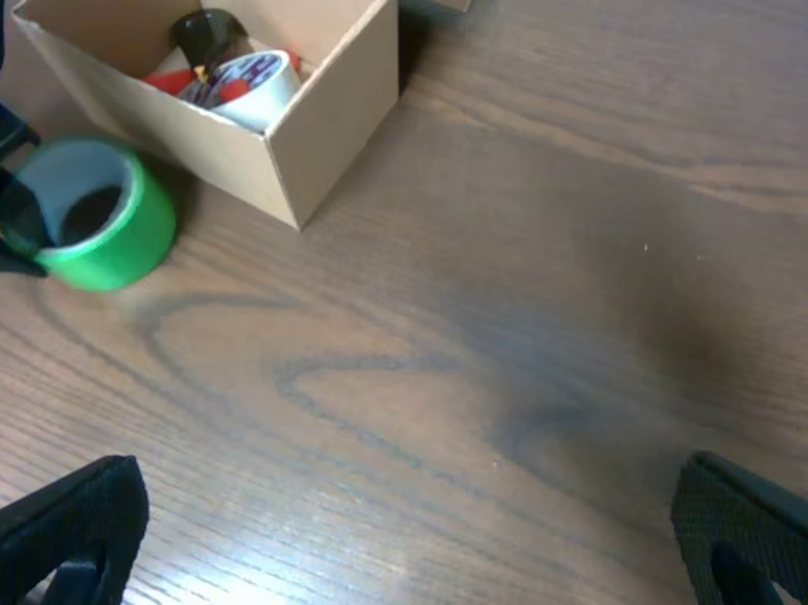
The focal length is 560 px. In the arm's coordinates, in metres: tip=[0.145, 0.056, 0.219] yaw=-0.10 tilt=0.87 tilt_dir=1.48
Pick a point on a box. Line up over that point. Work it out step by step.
Box: pixel (95, 28)
Where the gripper would land: (410, 536)
Gap right in the image ~ -0.213 m
Gap up in the image ~ 0.309 m
Image right, in the arm's axes = (cos(yaw), sin(yaw)) = (cos(-0.10), sin(-0.10)) = (0.995, -0.100)
Image up, in the arm's axes = (-sin(yaw), cos(yaw)) = (0.100, 0.995)
Move = gap right * image right + gap up * image up = -0.213 * (0.995, -0.100) + 0.309 * (0.100, 0.995) = (-0.181, 0.329) m
Target = tip + move = (0.145, 0.056) + (-0.181, 0.329) = (-0.036, 0.385) m
Distance to move = sqrt((-0.181)**2 + 0.329**2) = 0.376 m
Lined up before the move (within 0.02 m)? 0.376 >= 0.02, so no
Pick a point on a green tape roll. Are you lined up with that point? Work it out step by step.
Green tape roll: pixel (95, 236)
Where the gripper would land: (410, 536)
Gap right in the image ~ -0.180 m
Gap up in the image ~ 0.155 m
Image right, in the arm's axes = (cos(yaw), sin(yaw)) = (cos(-0.10), sin(-0.10)) = (0.995, -0.100)
Image up, in the arm's axes = (-sin(yaw), cos(yaw)) = (0.100, 0.995)
Move = gap right * image right + gap up * image up = -0.180 * (0.995, -0.100) + 0.155 * (0.100, 0.995) = (-0.164, 0.172) m
Target = tip + move = (0.145, 0.056) + (-0.164, 0.172) = (-0.019, 0.228) m
Distance to move = sqrt((-0.164)**2 + 0.172**2) = 0.238 m
Lined up (within 0.02 m)? 0.238 >= 0.02, so no
